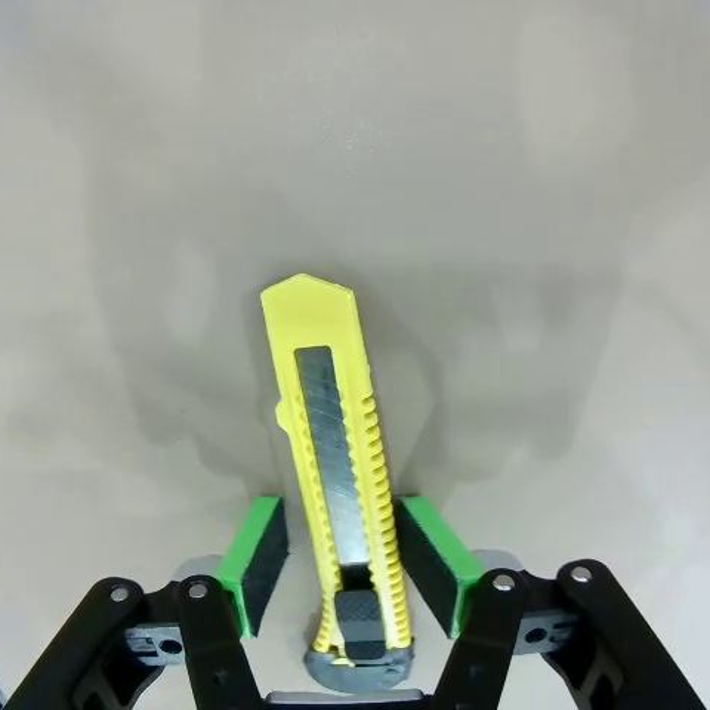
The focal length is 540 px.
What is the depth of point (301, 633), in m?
0.174
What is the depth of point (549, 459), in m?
0.147
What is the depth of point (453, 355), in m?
0.139
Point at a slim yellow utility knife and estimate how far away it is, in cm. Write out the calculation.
Pixel: (361, 650)
Edges: (301, 487), (386, 476)
Apparent span = √((386 − 301)² + (487 − 476)²) = 86 px
True span ≈ 2.3 cm
Distance = focal length × true span / apparent span = 540 × 2.3 / 86 = 14.4 cm
